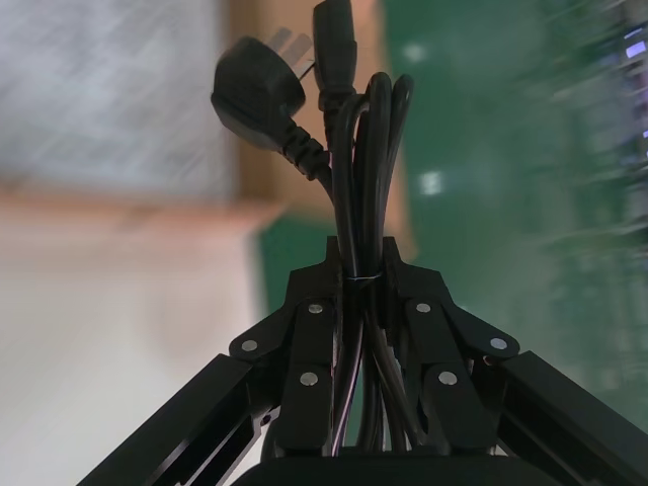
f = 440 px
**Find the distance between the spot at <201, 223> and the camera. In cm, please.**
Approximately 31.6 centimeters.

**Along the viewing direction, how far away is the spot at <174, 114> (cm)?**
Approximately 32.9 centimeters.

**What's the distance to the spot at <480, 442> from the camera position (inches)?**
Approximately 2.7 inches.

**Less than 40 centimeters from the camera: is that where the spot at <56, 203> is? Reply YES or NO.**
YES.

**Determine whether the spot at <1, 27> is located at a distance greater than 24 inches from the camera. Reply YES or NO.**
NO.

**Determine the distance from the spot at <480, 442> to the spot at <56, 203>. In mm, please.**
Approximately 241 millimeters.

